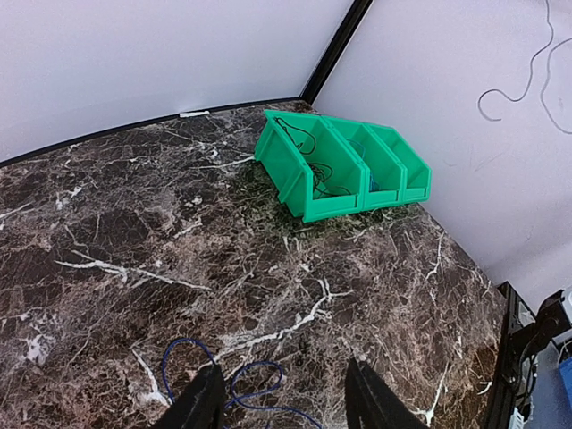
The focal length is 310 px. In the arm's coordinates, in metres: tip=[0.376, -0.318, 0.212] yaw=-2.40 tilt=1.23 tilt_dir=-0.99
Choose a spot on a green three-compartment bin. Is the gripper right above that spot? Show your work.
Green three-compartment bin: pixel (332, 167)
Where the gripper would land: (193, 422)
Offset right in the picture ≈ 0.156 m
Offset up in the picture ≈ 0.379 m
Picture right, in the arm's axes = (cos(yaw), sin(yaw)) = (cos(-2.40), sin(-2.40)) = (-0.737, -0.675)
Picture up, in the arm's axes = (-sin(yaw), cos(yaw)) = (0.675, -0.737)
Move = offset right × picture right + offset up × picture up = 0.156 × (-0.737, -0.675) + 0.379 × (0.675, -0.737) = (0.141, -0.385) m
Target = tip + move = (0.376, -0.318) + (0.141, -0.385) = (0.517, -0.703) m
Length of the move = √(0.141² + (-0.385)²) = 0.410 m
Lined up (within 0.02 m)? 0.410 ≥ 0.02, so no
